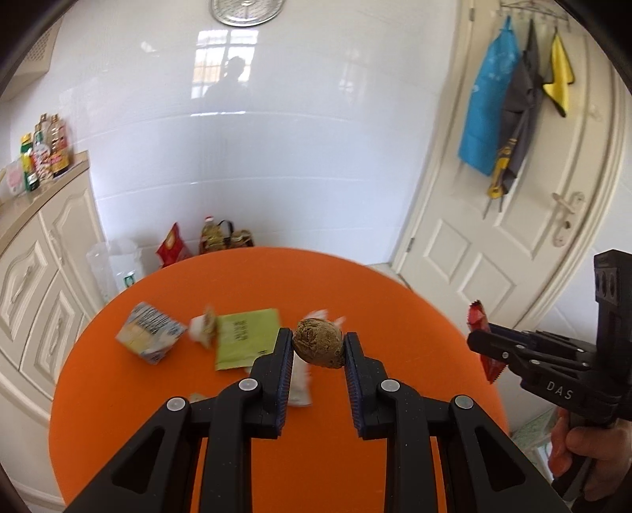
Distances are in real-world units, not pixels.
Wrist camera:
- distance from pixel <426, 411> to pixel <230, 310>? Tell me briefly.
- Around 273 mm, point to point.
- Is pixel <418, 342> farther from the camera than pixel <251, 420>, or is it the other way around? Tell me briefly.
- Pixel <418, 342> lies farther out.
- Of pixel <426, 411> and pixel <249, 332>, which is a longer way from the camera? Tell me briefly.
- The farther one is pixel <249, 332>.
